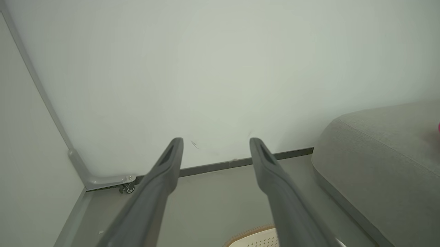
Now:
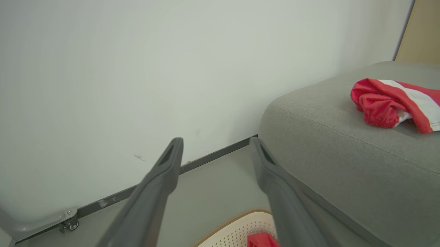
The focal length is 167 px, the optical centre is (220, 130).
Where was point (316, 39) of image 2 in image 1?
[400, 58]
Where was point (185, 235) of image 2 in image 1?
[223, 226]
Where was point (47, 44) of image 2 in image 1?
[147, 35]
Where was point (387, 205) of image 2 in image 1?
out of view
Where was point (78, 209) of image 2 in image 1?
[137, 176]
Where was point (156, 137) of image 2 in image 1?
[213, 129]
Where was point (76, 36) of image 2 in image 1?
[171, 30]
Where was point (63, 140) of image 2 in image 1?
[140, 116]
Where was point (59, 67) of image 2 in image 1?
[152, 55]
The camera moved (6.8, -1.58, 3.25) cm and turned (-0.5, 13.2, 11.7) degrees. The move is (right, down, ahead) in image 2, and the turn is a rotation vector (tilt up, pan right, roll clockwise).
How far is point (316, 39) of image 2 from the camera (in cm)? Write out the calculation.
Match in image 1: (400, 58)
Lens distortion: too large to triangulate
Depth ≈ 91.2 cm
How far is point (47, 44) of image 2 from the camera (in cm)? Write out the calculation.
Match in image 1: (147, 35)
Lens distortion: too large to triangulate
Depth ≈ 45.5 cm
